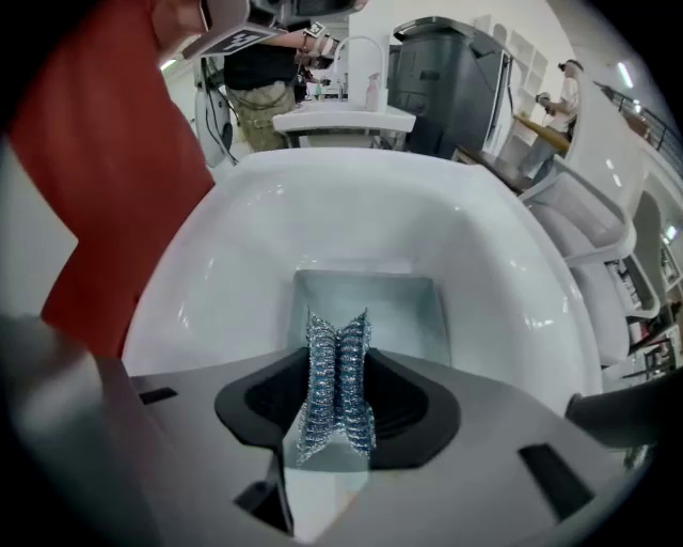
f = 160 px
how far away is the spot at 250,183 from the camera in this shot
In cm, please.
16.3 cm.
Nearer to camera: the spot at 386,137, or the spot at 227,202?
The spot at 227,202.
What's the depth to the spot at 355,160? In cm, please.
17.9 cm.
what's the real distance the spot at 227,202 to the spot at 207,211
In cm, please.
2.5 cm.
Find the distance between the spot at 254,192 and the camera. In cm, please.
16.4 cm.
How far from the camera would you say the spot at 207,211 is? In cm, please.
13.5 cm.
